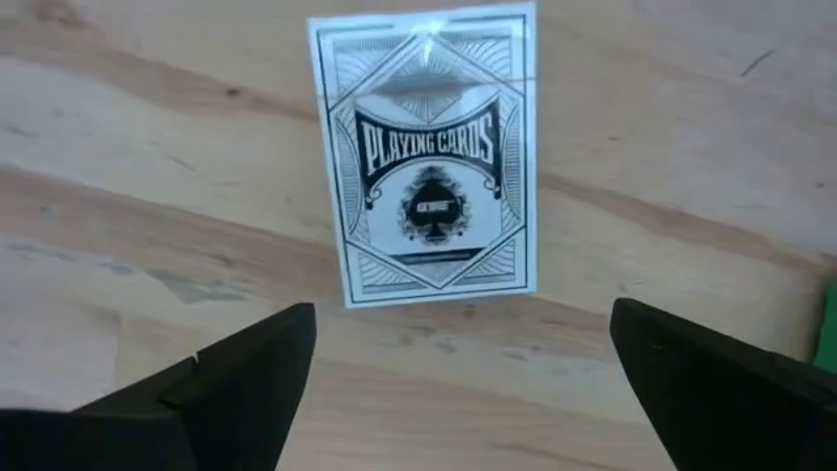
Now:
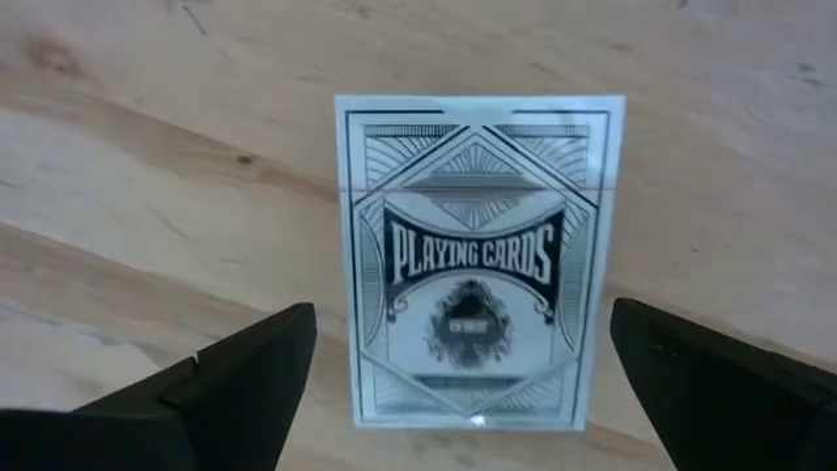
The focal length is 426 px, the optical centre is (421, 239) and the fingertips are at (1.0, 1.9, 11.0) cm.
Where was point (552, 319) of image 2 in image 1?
[499, 194]
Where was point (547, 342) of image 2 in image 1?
[498, 214]
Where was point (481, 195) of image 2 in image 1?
[432, 93]
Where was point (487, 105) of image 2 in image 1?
[428, 17]
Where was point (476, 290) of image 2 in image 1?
[436, 174]
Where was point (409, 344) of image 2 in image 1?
[386, 228]
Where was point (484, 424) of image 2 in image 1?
[455, 294]
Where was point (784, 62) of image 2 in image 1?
out of view
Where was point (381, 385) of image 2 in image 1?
[365, 267]
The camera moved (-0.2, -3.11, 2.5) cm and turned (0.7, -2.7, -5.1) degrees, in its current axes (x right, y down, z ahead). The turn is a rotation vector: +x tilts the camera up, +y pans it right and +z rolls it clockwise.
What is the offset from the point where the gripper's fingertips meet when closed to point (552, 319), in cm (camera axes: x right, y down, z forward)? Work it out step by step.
In image 1: (499, 194)
Lens distortion: small
With the camera's turn undone = (499, 194) rotated by (-0.7, 2.7, 5.1) degrees = (523, 207)
Parallax in y = 207 − 319 = -112 px
Pixels from centre = 207 − 239 = -32 px
Depth = (focal length × move down − pixels from centre × move ahead) ÷ parallax = (426 × (-3.11) − (-32) × 2.5) ÷ (-112) = (-1324.86 − (-80)) ÷ (-112) = -1244.86 ÷ (-112) = 11.1 cm
Right of the camera = (x − centre x) × depth ÷ focal length = (552 − 421) × 11.1 ÷ 426 = 3.4 cm
Down from the camera = (y − centre y) × depth ÷ focal length = (319 − 239) × 11.1 ÷ 426 = 2.1 cm
From the fingertips = (right, down, depth) − fingertips = (3.4, 2.1, 11.1) − (1.0, 1.9, 11.0) = (2.4, 0.2, 0.1) cm
Is that point where the fingertips would close? maybe
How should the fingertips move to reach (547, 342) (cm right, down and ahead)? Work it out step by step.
In image 1: (498, 214)
Lens distortion: small
With the camera's turn undone = (498, 214) rotated by (-0.7, 2.7, 5.1) degrees = (521, 227)
Parallax in y = 227 − 342 = -115 px
Pixels from centre = 227 − 239 = -12 px
Depth = (focal length × move down − pixels from centre × move ahead) ÷ parallax = (426 × (-3.11) − (-12) × 2.5) ÷ (-115) = (-1324.86 − (-30)) ÷ (-115) = -1294.86 ÷ (-115) = 11.3 cm
Right of the camera = (x − centre x) × depth ÷ focal length = (547 − 421) × 11.3 ÷ 426 = 3.3 cm
Down from the camera = (y − centre y) × depth ÷ focal length = (342 − 239) × 11.3 ÷ 426 = 2.7 cm
From the fingertips = (right, down, depth) − fingertips = (3.3, 2.7, 11.3) − (1.0, 1.9, 11.0) = (2.3, 0.8, 0.3) cm
Is that point where the fingertips would close? maybe
